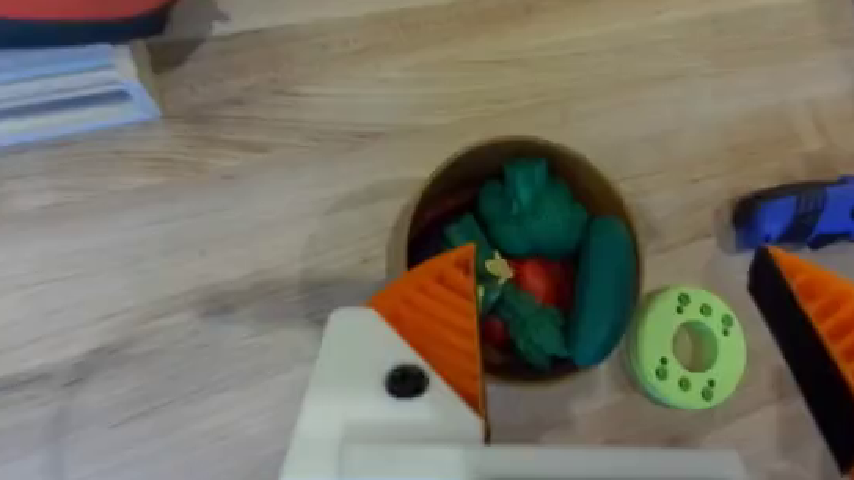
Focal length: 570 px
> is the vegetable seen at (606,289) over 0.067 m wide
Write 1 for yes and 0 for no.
0
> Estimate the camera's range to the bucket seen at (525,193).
Around 0.319 m.
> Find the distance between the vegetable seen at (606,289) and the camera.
Around 0.308 m.
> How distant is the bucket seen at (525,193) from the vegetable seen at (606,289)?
Around 0.069 m.
